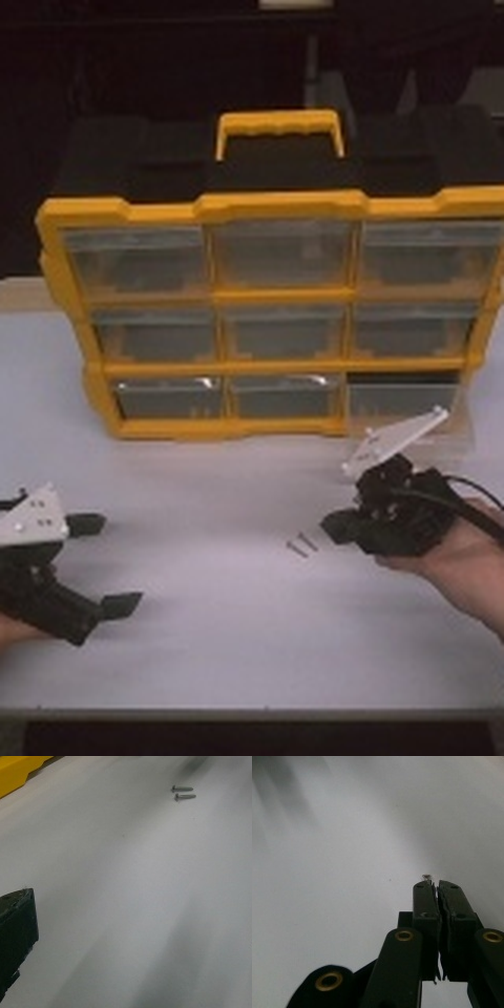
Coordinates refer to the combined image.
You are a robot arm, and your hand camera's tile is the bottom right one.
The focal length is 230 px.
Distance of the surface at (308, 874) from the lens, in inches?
8.0 in

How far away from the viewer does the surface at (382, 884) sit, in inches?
7.2 in

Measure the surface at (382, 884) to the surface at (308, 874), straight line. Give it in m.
0.066 m

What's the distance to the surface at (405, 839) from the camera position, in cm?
19.4 cm

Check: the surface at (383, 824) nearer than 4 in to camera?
No

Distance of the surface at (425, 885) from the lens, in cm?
9.9 cm

